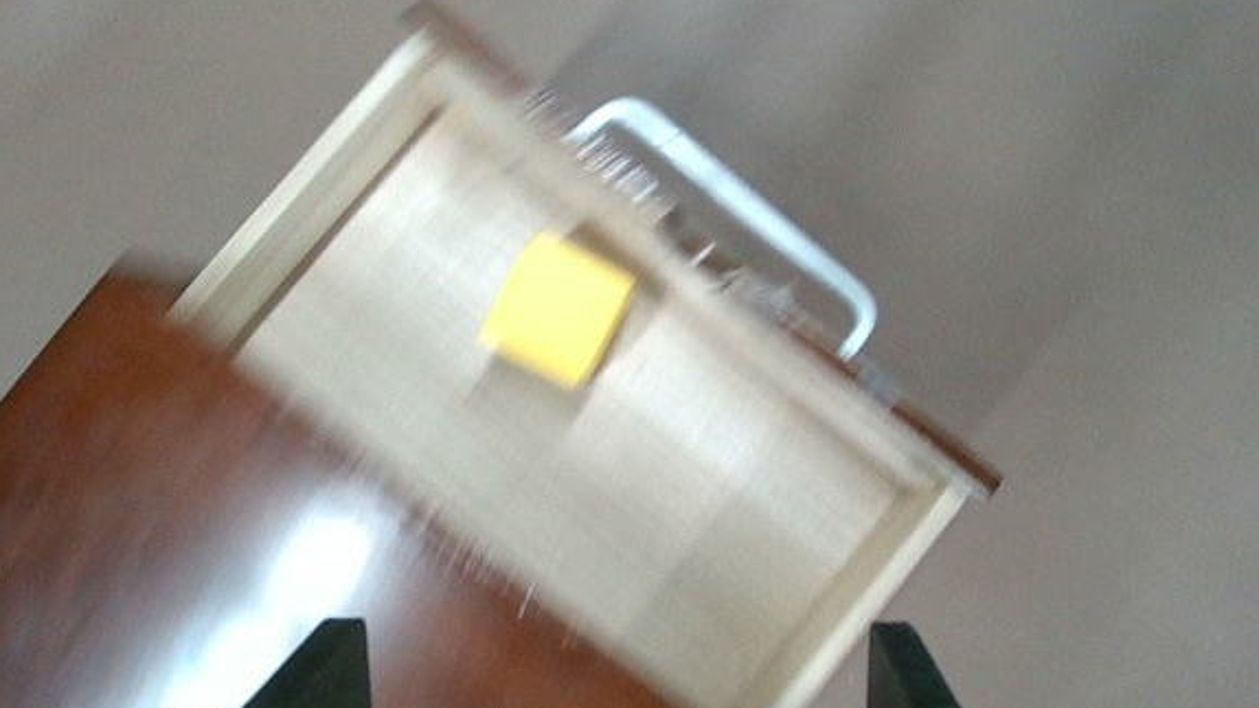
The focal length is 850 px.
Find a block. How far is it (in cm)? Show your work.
Pixel: (560, 312)
Edge pixels: (527, 370), (589, 252)
Span in the image = √((589 − 527)² + (370 − 252)²) = 133 px
True span ≈ 6.6 cm
Distance = focal length × true span ÷ span in the image = 850 × 6.6 ÷ 133 = 42.2 cm
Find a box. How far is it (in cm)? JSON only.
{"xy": [227, 577], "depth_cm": 32.7}
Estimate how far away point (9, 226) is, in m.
0.535
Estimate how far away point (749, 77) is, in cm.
54.5
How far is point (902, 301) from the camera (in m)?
0.544
